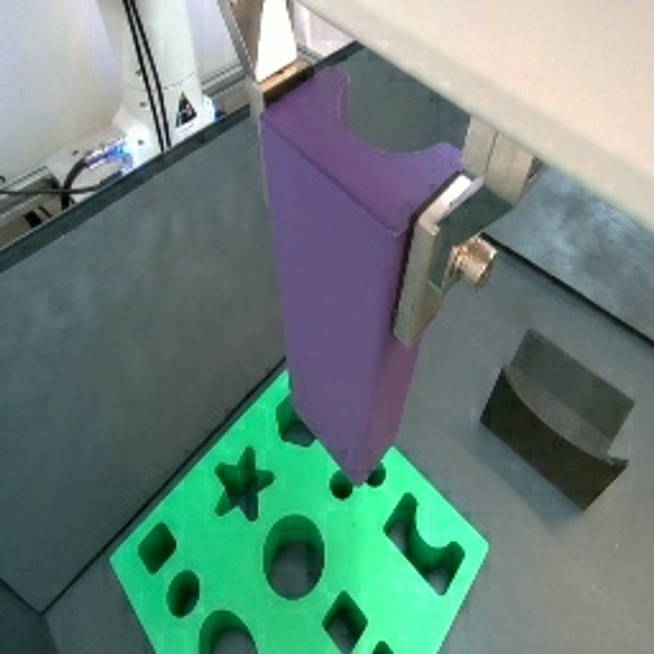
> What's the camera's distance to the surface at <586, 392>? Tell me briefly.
Depth: 17.7 in.
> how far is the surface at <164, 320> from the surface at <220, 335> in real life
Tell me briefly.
About 2.4 in.
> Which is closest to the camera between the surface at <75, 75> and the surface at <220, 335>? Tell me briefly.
The surface at <220, 335>, I think.
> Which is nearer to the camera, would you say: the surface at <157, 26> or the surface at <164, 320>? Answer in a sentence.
The closer one is the surface at <164, 320>.
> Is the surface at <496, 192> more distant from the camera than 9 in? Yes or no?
no
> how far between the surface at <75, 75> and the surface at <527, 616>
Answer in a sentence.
It comes to 39.3 in.
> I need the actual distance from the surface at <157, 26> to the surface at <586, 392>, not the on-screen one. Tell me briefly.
Straight line: 24.2 in.
